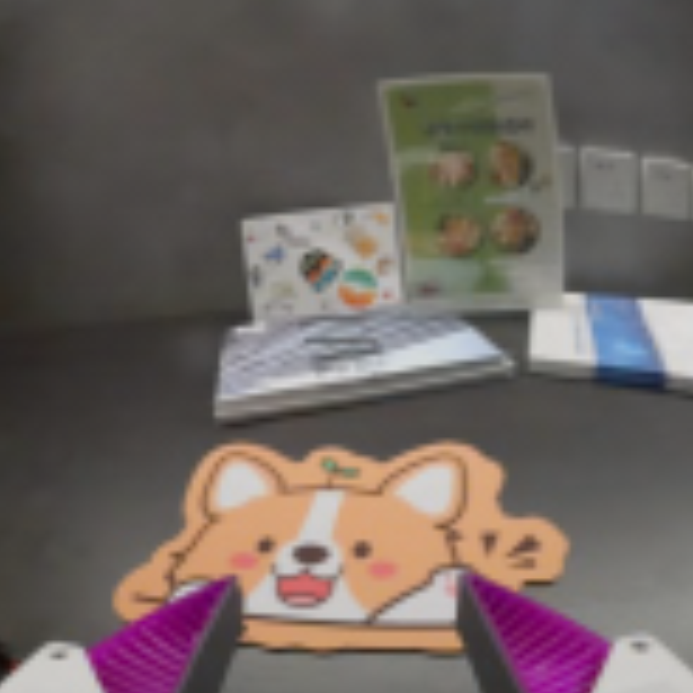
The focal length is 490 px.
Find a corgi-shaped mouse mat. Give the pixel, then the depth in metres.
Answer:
[340,532], 0.307 metres

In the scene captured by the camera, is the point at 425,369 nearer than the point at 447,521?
No

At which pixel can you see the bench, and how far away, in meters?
(47,431), 0.470 meters

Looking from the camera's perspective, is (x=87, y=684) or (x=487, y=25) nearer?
(x=87, y=684)

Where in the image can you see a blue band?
[645,340]

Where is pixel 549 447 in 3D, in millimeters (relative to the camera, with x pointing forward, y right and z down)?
(375, 167, 80)

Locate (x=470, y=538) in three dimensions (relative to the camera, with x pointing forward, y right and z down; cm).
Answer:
(29.3, 8.0, 12.1)

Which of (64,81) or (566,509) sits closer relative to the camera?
(566,509)

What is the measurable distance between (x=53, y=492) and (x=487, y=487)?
36.4 cm

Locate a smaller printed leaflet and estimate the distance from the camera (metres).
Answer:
(318, 256), 0.674 metres

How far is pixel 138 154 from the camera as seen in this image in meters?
0.681

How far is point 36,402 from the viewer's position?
536mm

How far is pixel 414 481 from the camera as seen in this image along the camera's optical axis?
350 mm

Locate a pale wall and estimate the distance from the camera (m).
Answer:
[273,47], 0.601 m

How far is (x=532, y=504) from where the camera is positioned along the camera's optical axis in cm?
31.9

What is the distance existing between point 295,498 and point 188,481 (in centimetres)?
9.7

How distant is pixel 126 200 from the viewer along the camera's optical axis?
71.1 cm

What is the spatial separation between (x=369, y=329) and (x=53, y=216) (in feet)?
1.948

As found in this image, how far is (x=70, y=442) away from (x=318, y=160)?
1.589 ft

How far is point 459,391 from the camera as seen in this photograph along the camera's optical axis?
0.474 metres

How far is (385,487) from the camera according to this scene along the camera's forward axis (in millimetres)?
347

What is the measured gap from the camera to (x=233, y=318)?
0.733 meters
